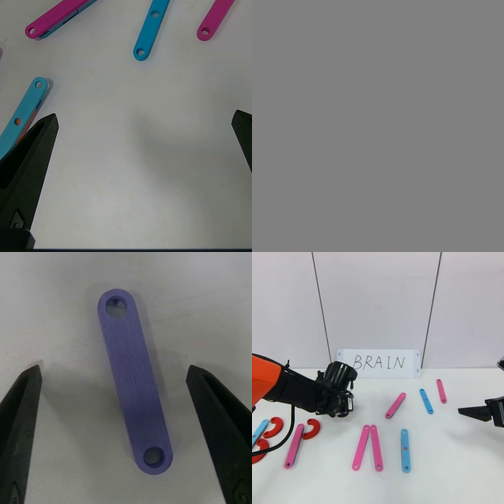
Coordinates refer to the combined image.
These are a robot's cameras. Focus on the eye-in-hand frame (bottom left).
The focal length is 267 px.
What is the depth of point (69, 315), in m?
0.131
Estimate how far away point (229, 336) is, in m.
0.130
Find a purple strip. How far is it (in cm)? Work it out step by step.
Position in the image: (135, 380)
Endpoints: (111, 289), (158, 473)
Size in pixels = √((158 - 111)² + (473 - 289)²) = 190 px
Actual size ≈ 8.8 cm
Distance = focal length × actual size / size in pixels = 267 × 8.8 / 190 = 12.4 cm
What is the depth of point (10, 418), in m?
0.091
